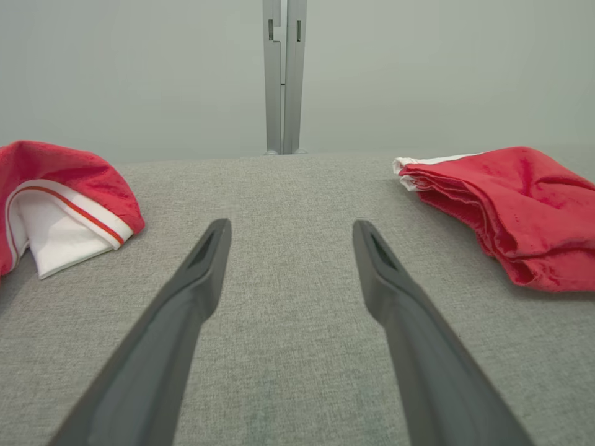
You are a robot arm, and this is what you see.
Operator: Quick one: depth of the grey post @ 284,74?
[a] 1101 mm
[b] 616 mm
Robot: b
Operator: Quick one: depth of point 528,290?
[a] 992 mm
[b] 207 mm
[c] 454 mm
[d] 2169 mm
Robot: b
Operator: Quick one: depth of the folded garment @ 534,217?
[a] 72 mm
[b] 121 mm
[c] 204 mm
[d] 344 mm
Robot: c
Operator: Quick one: depth of point 39,233?
[a] 205 mm
[b] 132 mm
Robot: a
Operator: Quick one: depth of point 132,82?
[a] 2368 mm
[b] 561 mm
[c] 907 mm
[d] 1465 mm
Robot: b
Operator: Quick one: depth of point 344,264?
[a] 313 mm
[b] 218 mm
Robot: b
